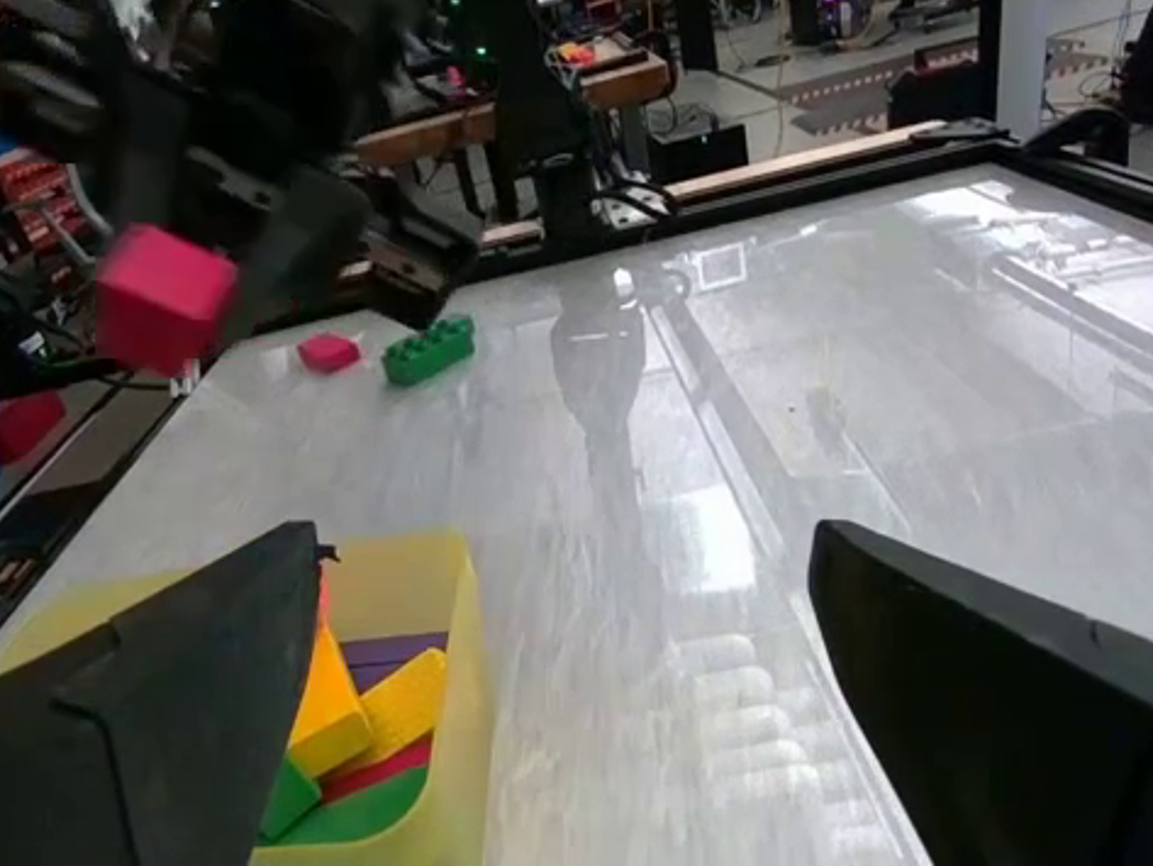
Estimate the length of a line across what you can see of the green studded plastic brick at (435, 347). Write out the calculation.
True span ≈ 7.4 cm
Opposite edges: (385, 373), (470, 330)
Span in the image = √((470 - 385)² + (373 - 330)²) = 95 px
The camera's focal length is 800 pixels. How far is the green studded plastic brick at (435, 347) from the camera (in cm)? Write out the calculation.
Depth = focal length × true span / span in the image = 800 × 7.4 / 95 = 62.3 cm
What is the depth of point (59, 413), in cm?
309.9
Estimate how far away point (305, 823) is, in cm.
23.7
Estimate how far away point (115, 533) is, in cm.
52.1
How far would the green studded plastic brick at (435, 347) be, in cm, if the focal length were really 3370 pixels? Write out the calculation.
Depth = focal length × true span / span in the image = 3370 × 7.4 / 95 = 262.5 cm
